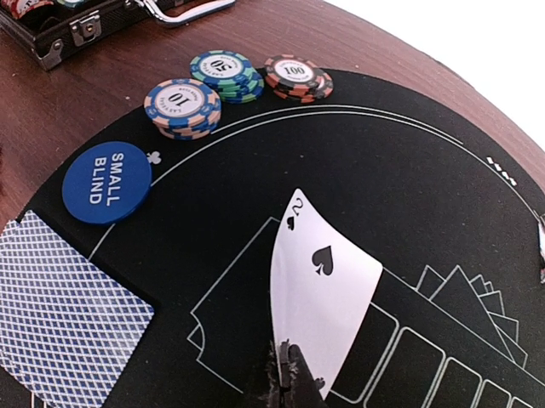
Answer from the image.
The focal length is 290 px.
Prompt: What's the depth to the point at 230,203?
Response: 13.8 cm

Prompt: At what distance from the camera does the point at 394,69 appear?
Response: 24.7 cm

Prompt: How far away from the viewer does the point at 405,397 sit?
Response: 10.5 cm

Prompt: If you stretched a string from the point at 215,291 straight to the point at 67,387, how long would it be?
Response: 7.9 cm

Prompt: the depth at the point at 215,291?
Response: 11.6 cm

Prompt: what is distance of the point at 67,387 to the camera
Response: 7.9 cm

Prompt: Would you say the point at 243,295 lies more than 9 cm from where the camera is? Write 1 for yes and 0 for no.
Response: 1

